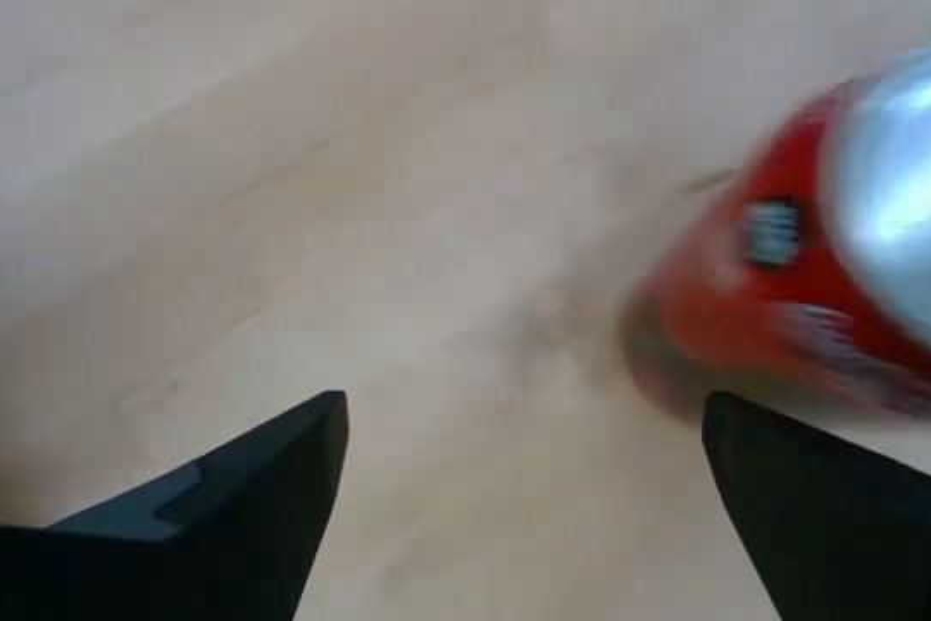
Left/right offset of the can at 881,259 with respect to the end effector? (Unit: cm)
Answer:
5.3cm to the right.
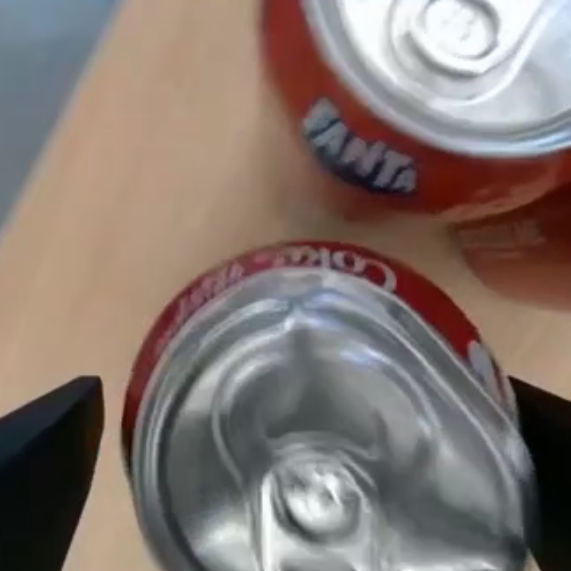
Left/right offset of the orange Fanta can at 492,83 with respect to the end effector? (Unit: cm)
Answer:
2.5cm to the right.
